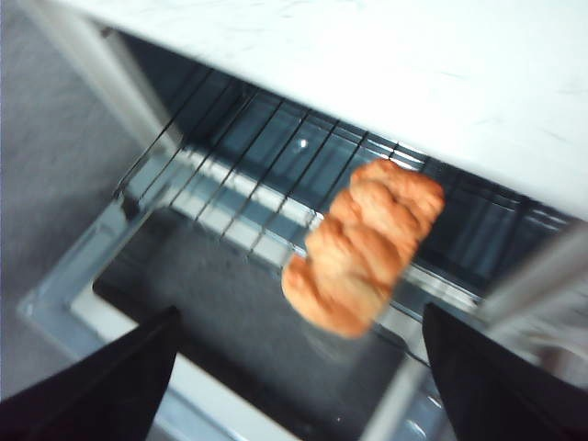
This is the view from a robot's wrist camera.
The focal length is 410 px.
**Does the bread seen at (363,246) lie farther from the camera than point (483,333)?
A. Yes
B. No**
B

**Compute the depth of point (282,30) in camera coordinates.
A. 66 centimeters
B. 25 centimeters
C. 40 centimeters
D. 15 centimeters**
D

**What distance is point (572,243) from the camera at?
A. 6 centimeters
B. 14 centimeters
C. 9 centimeters
D. 21 centimeters**
B

**Say the depth of point (428,307).
A. 25 centimeters
B. 6 centimeters
C. 12 centimeters**
C

**Measure how far the bread seen at (363,246) and point (219,139) are from each other.
A. 30 centimeters
B. 19 centimeters**
B

